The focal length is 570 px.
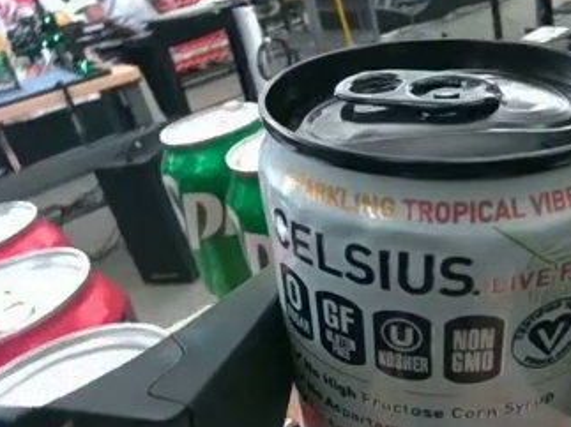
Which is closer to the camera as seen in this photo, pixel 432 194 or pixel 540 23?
pixel 432 194

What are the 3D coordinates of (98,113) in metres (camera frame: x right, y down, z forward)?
(-0.841, -0.462, 2.803)

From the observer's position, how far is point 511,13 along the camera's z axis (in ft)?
14.845

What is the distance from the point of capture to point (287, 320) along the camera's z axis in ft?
0.296

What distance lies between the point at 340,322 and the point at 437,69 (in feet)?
0.148

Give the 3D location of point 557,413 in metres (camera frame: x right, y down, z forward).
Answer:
(0.038, 0.028, 0.076)

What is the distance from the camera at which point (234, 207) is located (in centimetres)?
24.0

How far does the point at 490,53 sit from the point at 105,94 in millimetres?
2896

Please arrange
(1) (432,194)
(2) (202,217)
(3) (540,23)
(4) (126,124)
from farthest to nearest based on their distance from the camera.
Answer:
(3) (540,23), (4) (126,124), (2) (202,217), (1) (432,194)

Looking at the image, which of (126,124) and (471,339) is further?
(126,124)

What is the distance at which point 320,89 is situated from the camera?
8.7 centimetres

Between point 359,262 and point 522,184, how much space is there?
21mm

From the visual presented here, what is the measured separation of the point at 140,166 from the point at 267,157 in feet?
7.474

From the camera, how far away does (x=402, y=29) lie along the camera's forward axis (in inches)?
192.47

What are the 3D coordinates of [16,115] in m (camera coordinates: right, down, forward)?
(-1.053, -0.396, 2.490)

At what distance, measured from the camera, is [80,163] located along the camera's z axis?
8.610ft

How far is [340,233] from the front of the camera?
0.068 m

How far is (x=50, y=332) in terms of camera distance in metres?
0.165

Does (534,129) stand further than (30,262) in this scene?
No

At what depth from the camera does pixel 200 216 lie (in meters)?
0.296

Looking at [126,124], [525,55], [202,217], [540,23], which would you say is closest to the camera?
[525,55]

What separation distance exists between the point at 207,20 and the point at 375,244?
11.240 ft

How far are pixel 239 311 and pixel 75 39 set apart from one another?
3159mm
